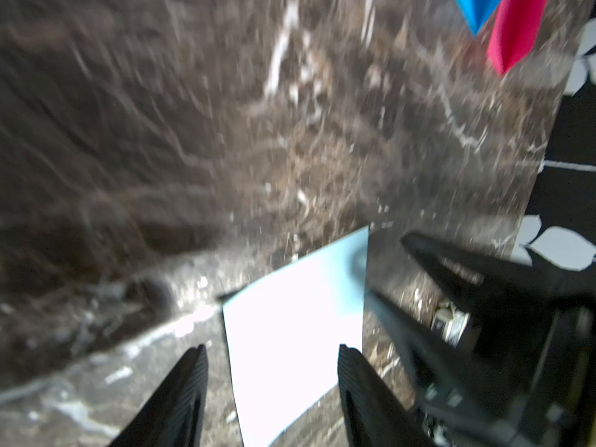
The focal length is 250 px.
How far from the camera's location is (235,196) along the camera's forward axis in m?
0.11

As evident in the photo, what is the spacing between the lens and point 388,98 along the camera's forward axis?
0.17m

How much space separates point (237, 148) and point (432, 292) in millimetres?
303

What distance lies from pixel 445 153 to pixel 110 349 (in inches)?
11.13

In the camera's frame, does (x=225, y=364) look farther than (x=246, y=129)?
Yes

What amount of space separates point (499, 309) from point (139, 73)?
0.736 feet

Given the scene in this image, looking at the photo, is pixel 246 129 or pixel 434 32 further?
pixel 434 32

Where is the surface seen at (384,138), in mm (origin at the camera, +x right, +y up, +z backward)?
(58, 55, -176)

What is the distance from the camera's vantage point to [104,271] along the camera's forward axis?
8.2 cm

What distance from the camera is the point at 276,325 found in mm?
149

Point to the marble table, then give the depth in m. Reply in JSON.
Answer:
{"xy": [156, 154], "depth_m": 0.085}

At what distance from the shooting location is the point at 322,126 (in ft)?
0.45

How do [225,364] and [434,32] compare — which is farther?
[434,32]

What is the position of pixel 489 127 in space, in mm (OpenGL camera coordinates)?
(221, 105, -312)

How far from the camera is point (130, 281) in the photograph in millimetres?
89

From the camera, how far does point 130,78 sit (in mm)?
75

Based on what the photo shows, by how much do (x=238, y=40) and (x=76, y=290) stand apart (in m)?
0.10

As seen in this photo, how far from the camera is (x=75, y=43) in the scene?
6.4 cm
